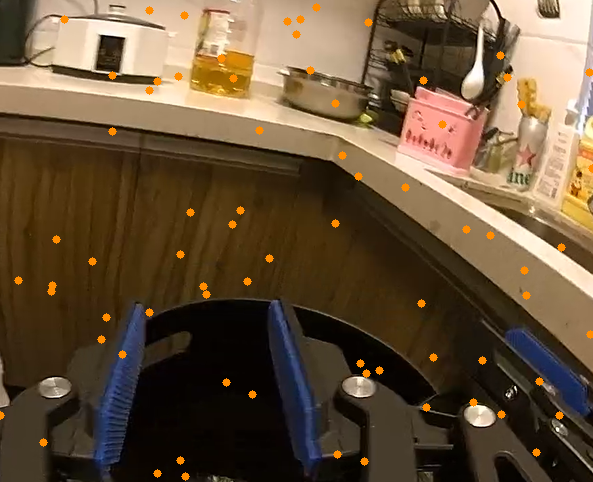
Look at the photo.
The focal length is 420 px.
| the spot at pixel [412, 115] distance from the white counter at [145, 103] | 50 cm |
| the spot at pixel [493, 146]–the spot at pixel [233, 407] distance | 96 cm |
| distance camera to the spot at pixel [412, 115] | 76 cm |
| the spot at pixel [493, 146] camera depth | 100 cm |
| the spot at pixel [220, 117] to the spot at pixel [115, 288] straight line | 38 cm |
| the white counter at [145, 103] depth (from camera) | 59 cm |
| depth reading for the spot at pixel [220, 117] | 64 cm |
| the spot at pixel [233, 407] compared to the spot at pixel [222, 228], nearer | The spot at pixel [233, 407] |
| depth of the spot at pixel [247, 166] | 72 cm |
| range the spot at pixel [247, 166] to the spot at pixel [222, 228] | 13 cm |
